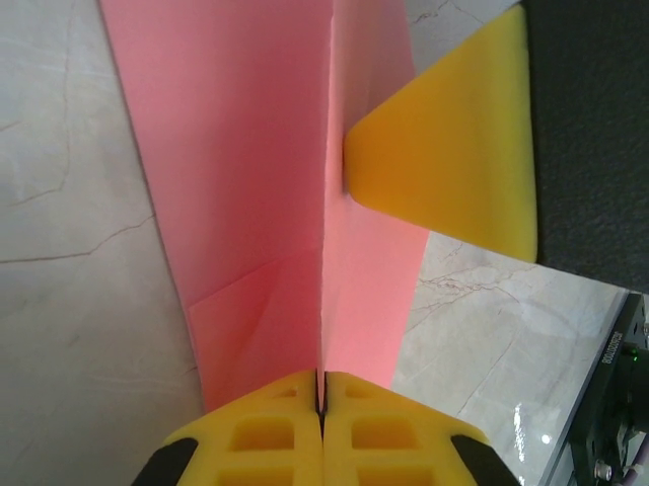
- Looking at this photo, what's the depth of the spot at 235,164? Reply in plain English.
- The spot at 235,164 sits 8.7 cm from the camera.
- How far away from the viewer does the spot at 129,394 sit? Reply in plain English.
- The range from the camera to the spot at 129,394 is 7.6 cm.
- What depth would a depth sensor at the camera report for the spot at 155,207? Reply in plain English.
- The photo places the spot at 155,207 at a depth of 7.9 cm.
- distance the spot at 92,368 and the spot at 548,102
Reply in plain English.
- The direct distance between the spot at 92,368 and the spot at 548,102 works out to 8.4 cm.
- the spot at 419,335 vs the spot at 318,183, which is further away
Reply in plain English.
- Looking at the spot at 419,335 and the spot at 318,183, the one further back is the spot at 419,335.
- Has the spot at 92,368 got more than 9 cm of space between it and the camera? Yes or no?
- No.
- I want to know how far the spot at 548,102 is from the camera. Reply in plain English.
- The distance from the camera to the spot at 548,102 is 5.0 cm.
